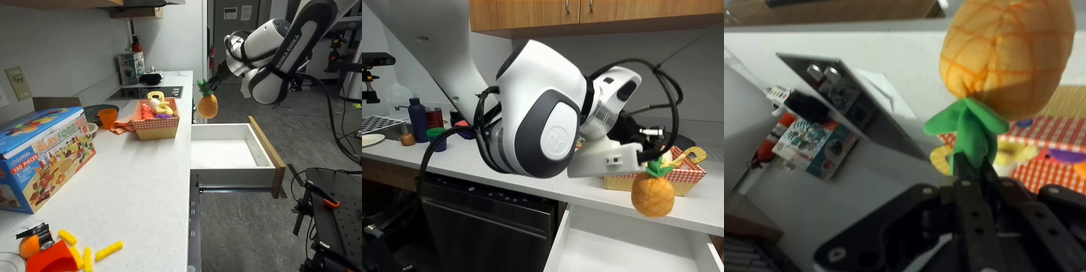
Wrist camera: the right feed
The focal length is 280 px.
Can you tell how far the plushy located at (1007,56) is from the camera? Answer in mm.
137 mm.
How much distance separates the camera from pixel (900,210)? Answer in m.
0.107 m.
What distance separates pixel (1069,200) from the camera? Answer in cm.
10.9 cm.
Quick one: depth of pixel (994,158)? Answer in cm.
15.7 cm.
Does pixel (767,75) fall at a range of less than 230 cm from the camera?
Yes.
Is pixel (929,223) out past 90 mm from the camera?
Yes.
